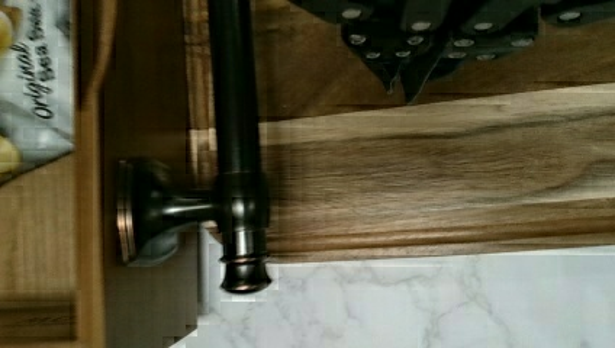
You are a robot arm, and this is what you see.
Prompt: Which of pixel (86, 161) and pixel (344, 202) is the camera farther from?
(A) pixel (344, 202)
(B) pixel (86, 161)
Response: A

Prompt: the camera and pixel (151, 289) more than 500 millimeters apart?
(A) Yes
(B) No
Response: B

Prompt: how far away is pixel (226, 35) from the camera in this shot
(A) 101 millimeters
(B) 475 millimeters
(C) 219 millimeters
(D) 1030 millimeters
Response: C

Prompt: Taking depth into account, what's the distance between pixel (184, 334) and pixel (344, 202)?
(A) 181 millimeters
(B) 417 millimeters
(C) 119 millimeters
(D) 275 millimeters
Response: C

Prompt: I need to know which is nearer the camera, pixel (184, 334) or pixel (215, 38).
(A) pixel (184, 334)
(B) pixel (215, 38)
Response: B

